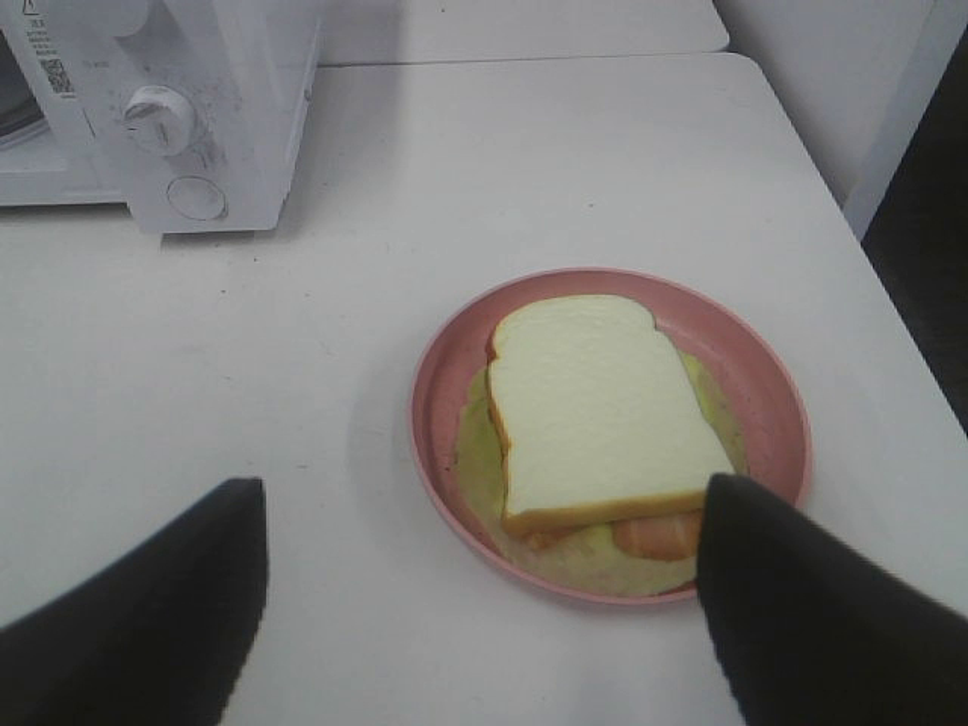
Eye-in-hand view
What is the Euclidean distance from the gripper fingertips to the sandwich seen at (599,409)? From the end effector fingertips to the sandwich seen at (599,409) it is 26.1 cm.
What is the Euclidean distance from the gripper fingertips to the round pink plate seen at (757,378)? From the end effector fingertips to the round pink plate seen at (757,378) it is 34.7 cm.
